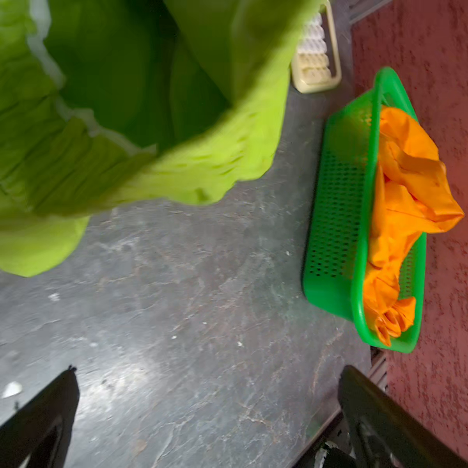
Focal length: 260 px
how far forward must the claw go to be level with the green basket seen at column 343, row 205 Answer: 27.7 centimetres.
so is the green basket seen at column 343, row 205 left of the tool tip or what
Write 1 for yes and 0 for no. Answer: 0
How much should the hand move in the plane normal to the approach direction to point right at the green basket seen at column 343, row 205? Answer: Right: 18.9 centimetres, then down: 4.4 centimetres.
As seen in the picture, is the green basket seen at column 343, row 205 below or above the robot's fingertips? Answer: Above.
